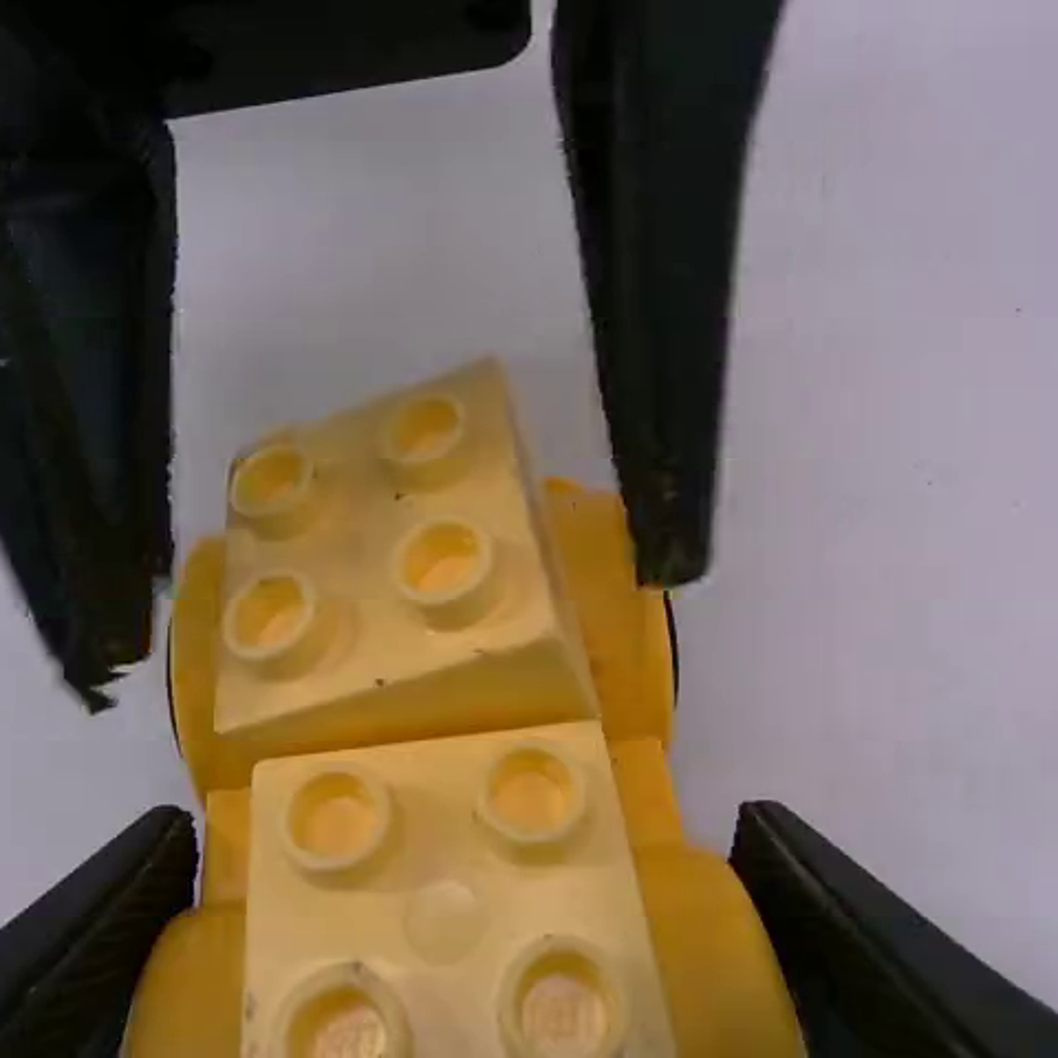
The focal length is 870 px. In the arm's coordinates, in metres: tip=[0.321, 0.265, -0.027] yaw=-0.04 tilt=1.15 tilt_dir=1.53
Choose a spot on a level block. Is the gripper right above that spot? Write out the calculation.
Level block: pixel (450, 884)
Where the gripper would land: (478, 856)
Error right in the picture ≈ -0.003 m
Error up in the picture ≈ -0.012 m
Picture right, in the arm's axes = (cos(yaw), sin(yaw)) = (cos(-0.04), sin(-0.04)) = (0.999, -0.040)
Picture up, in the arm's axes = (-sin(yaw), cos(yaw)) = (0.040, 0.999)
Move = error right × picture right + error up × picture up = -0.003 × (0.999, -0.040) + (-0.012) × (0.040, 0.999) = (-0.003, -0.012) m
Target = tip + move = (0.321, 0.265) + (-0.003, -0.012) = (0.318, 0.253) m
Length of the move = √((-0.003)² + (-0.012)²) = 0.012 m
Lined up (within 0.02 m)? 0.012 < 0.02, so yes
